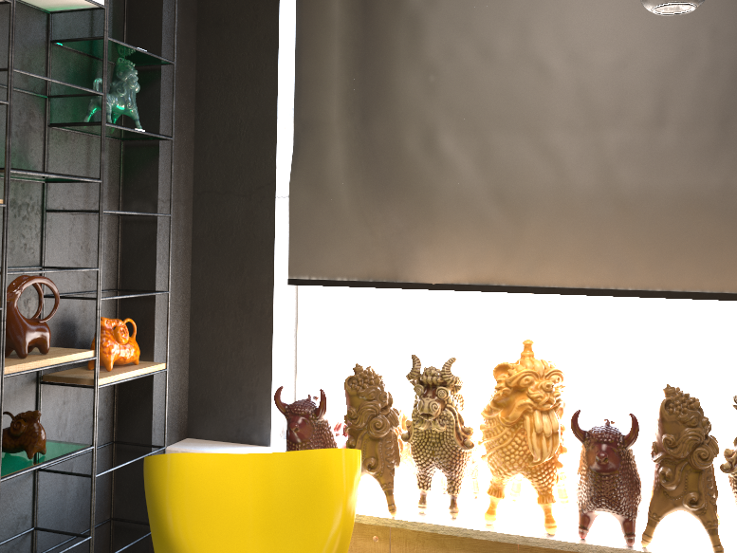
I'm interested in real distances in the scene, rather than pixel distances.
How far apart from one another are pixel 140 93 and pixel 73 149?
1.52ft

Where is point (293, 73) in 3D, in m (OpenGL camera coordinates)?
(-0.36, 0.98, -3.99)

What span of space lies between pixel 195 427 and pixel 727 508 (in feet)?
7.56

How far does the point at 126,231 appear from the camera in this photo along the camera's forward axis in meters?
3.77

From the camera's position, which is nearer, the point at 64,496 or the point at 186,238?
the point at 64,496

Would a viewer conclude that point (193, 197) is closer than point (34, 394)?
No

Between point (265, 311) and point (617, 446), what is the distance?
1751mm

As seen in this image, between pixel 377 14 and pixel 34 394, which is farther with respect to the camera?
pixel 377 14

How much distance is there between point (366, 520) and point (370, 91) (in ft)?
5.88

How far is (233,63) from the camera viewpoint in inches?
154

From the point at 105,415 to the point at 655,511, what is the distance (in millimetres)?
2292

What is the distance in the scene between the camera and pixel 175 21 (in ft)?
11.9

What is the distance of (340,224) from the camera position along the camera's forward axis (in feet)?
12.3

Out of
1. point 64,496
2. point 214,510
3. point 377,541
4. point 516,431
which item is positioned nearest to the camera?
point 214,510

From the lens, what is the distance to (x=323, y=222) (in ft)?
12.4

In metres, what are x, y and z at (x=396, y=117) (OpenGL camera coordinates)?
(0.12, 0.70, -3.63)

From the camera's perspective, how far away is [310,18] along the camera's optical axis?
149 inches

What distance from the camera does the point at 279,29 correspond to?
12.5 feet

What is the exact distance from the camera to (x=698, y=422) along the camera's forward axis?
271 centimetres

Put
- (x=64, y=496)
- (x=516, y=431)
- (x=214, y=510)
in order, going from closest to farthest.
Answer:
(x=214, y=510)
(x=516, y=431)
(x=64, y=496)

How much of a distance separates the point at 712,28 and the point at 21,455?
3.06m

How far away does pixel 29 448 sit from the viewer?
2992 millimetres

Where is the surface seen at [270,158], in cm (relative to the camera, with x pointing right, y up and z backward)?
(-45, 55, -386)
